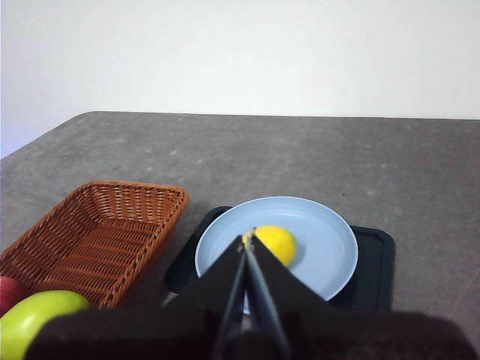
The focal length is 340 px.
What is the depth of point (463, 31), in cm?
59.3
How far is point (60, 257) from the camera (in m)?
0.48
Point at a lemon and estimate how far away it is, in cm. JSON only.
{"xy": [277, 242], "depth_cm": 39.0}
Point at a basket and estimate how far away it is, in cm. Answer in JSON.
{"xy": [104, 236], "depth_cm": 51.1}
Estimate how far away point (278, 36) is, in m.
0.71
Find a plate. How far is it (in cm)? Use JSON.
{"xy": [323, 247], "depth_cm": 43.1}
